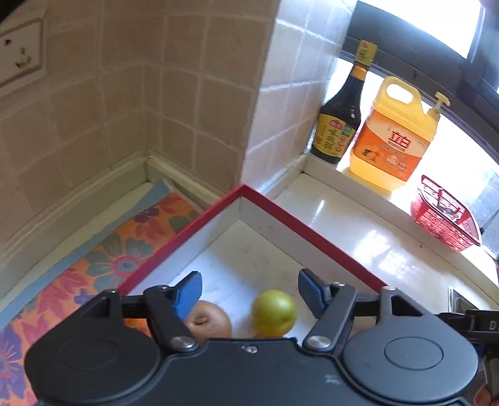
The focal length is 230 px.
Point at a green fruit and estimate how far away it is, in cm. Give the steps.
Pixel: (274, 313)
Edge pixels: (251, 313), (297, 313)
Size in the image = 297 − 251 = 46 px
Real size ≈ 4.0 cm
Distance = focal length × real size / size in the image = 230 × 4.0 / 46 = 20.0 cm
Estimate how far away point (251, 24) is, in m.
0.164
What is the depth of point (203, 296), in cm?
24.8
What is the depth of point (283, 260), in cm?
28.5
